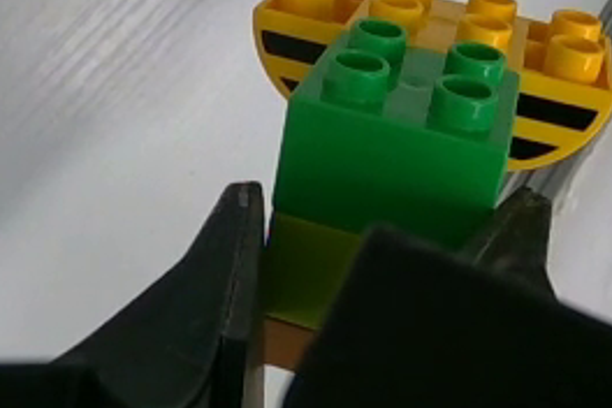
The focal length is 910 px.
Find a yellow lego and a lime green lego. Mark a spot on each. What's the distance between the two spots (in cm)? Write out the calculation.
Yellow lego: pixel (562, 56), depth ≈ 15.8 cm
Lime green lego: pixel (397, 137), depth ≈ 12.8 cm
Gap across the image ≈ 3.4 cm
Depth gap = 15.8 − 12.8 = 3.0 cm
Distance = √(gap across the image² + depth gap²) = √(3.4² + 3.0²) = 4.5 cm
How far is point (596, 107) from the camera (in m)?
0.156
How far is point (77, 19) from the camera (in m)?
0.270
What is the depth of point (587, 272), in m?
0.495
